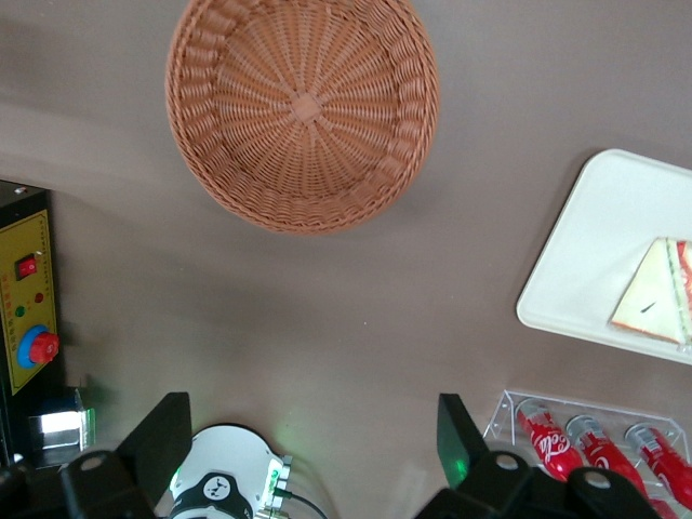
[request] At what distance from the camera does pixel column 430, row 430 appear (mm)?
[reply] 717 mm
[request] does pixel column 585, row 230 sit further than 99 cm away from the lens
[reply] Nope
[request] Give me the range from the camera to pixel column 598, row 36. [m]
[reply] 0.472 m
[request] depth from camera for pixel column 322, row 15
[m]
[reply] 0.452 m
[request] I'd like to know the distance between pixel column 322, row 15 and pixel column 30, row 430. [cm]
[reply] 67.7 cm
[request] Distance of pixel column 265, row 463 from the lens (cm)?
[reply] 69.2 cm
